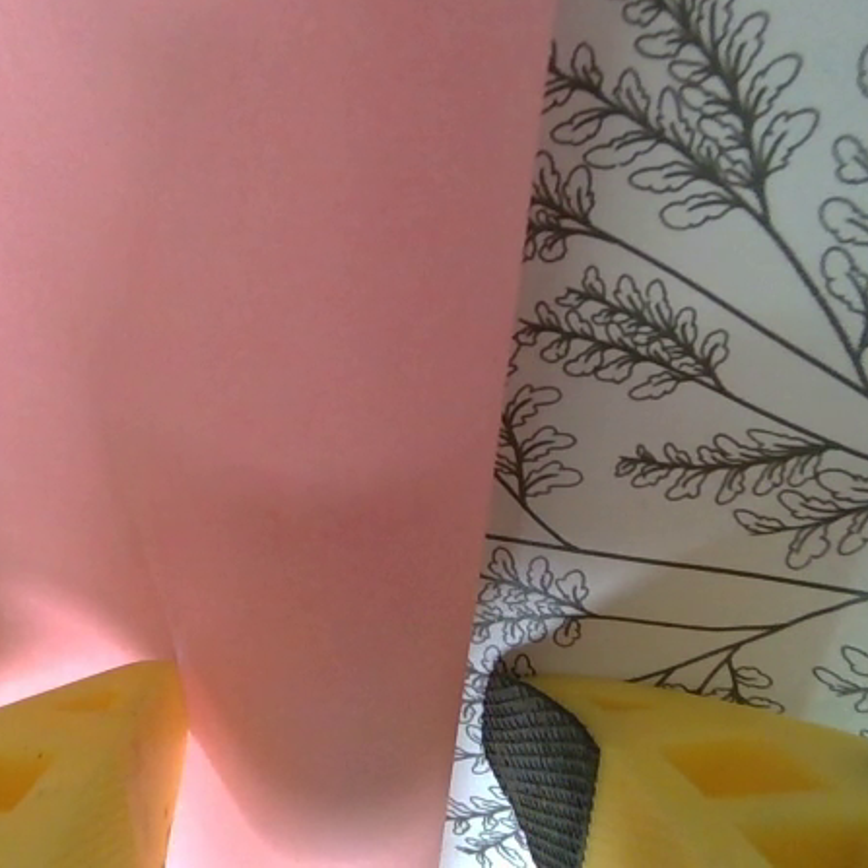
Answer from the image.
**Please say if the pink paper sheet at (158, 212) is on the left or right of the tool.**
Left.

